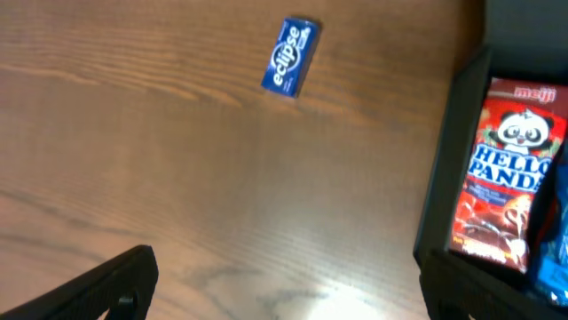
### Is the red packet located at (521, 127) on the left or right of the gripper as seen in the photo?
right

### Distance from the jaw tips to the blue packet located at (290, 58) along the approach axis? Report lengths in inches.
9.5 inches

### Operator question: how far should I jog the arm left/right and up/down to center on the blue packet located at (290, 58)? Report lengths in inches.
0.2 inches right, 1.4 inches up

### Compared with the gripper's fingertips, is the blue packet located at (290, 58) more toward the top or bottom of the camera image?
top

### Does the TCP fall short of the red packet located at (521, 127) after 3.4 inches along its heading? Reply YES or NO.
YES

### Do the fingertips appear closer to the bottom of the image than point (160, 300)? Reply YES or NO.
NO

